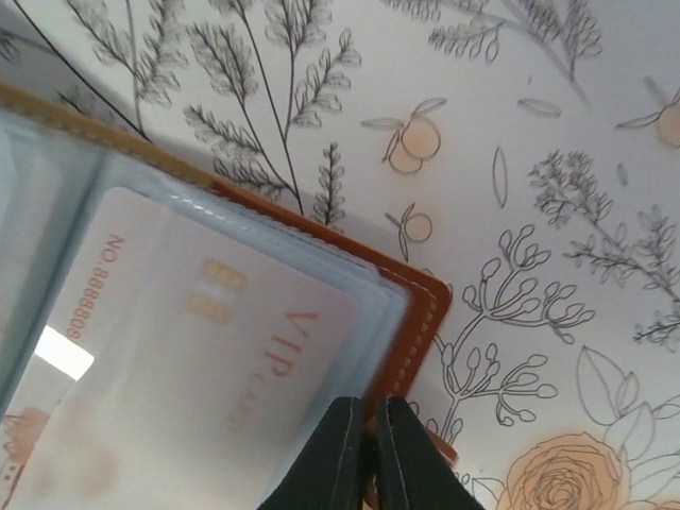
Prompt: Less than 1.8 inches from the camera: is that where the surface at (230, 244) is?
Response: No

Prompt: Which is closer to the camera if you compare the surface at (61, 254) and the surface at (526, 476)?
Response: The surface at (61, 254)

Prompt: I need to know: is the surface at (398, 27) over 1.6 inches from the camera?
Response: Yes

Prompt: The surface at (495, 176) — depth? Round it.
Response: 4 inches

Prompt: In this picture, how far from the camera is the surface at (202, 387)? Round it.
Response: 4 inches

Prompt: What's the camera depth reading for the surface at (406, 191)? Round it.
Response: 4 inches

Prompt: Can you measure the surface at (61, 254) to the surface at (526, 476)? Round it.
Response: 5 inches

